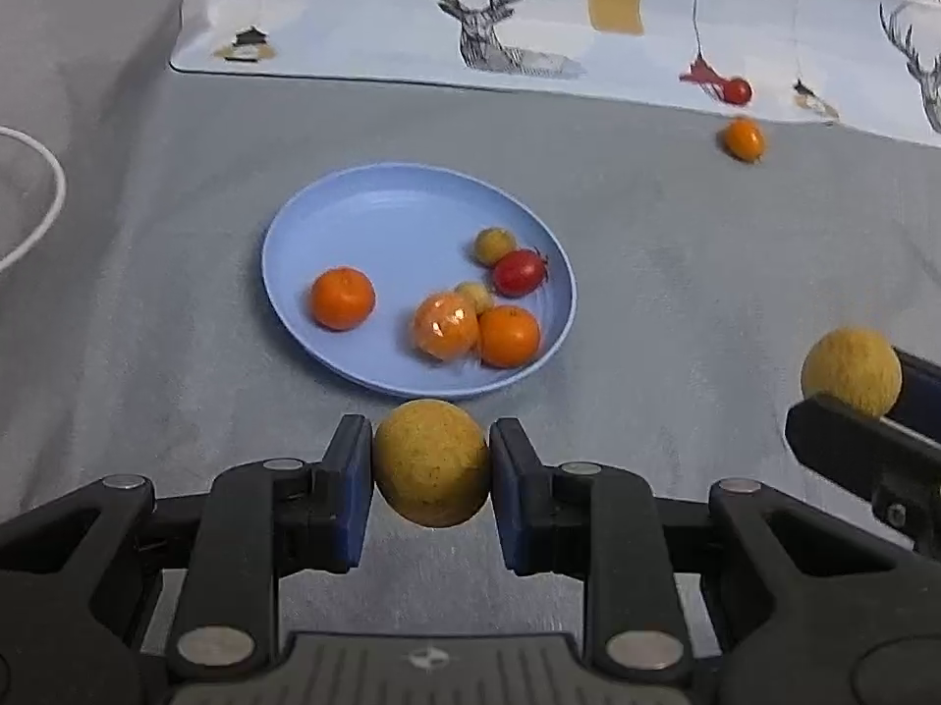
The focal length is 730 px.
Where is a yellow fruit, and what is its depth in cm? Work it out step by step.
Position in the image: (431, 450)
Edge pixels: (431, 400), (431, 526)
Size in pixels = 526 - 400 = 126 px
Real size: about 2.3 cm
Distance = focal length * real size / size in pixels = 730 * 2.3 / 126 = 13.3 cm
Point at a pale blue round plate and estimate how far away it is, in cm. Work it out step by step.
Position in the image: (404, 224)
Edge pixels: (261, 273), (574, 288)
Size in pixels = sqrt((574 - 261)^2 + (288 - 273)^2) = 313 px
Real size: about 19.3 cm
Distance = focal length * real size / size in pixels = 730 * 19.3 / 313 = 45.0 cm
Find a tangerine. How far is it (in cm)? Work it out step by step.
Position in the image: (344, 295)
Edge pixels: (309, 299), (375, 299)
Size in pixels = 375 - 309 = 66 px
Real size: about 3.8 cm
Distance = focal length * real size / size in pixels = 730 * 3.8 / 66 = 42.0 cm
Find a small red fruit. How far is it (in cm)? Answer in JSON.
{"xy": [518, 272], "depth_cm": 45.9}
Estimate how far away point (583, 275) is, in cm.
49.3
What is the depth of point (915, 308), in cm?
51.2
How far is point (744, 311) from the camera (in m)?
0.49
